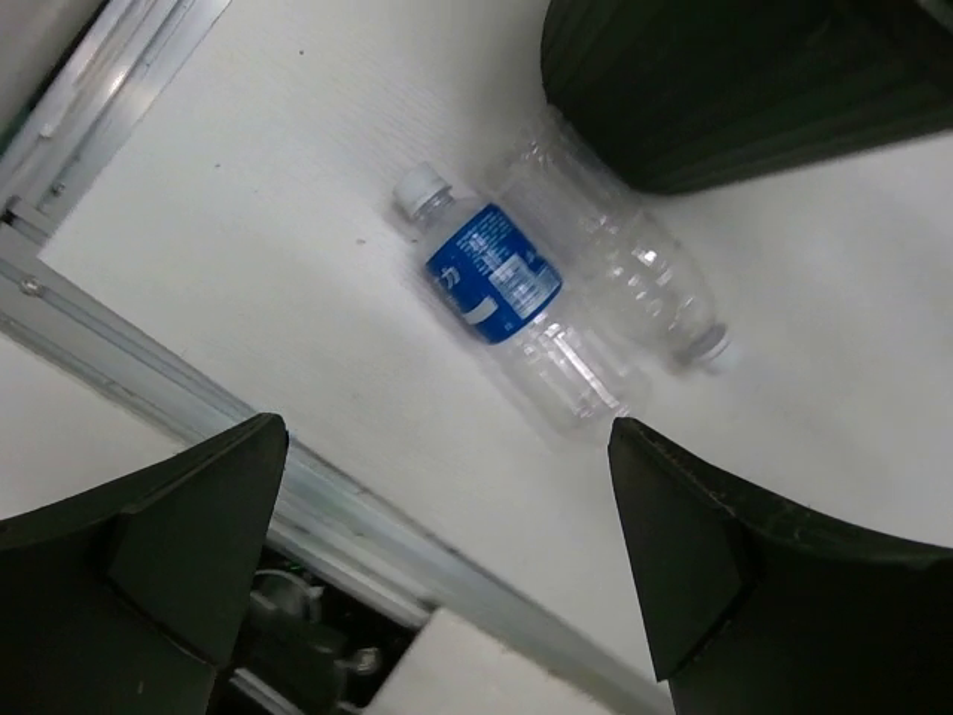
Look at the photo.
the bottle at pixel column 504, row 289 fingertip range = 0.209 m
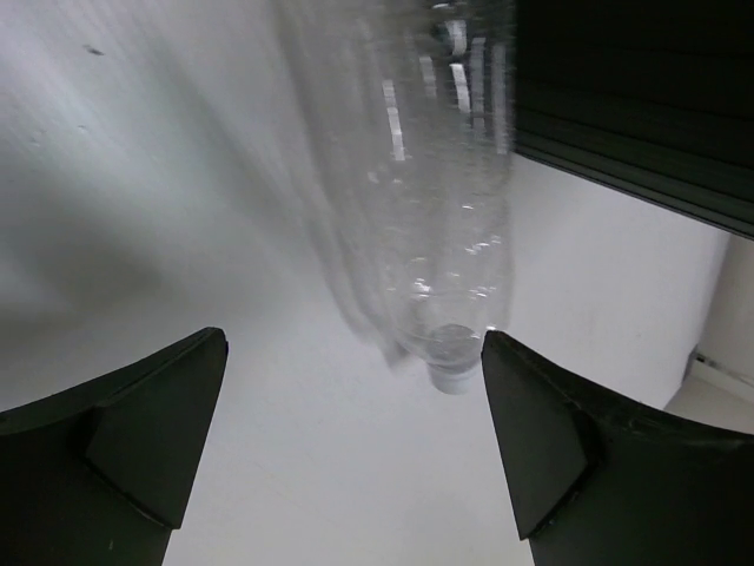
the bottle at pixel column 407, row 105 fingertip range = 0.077 m
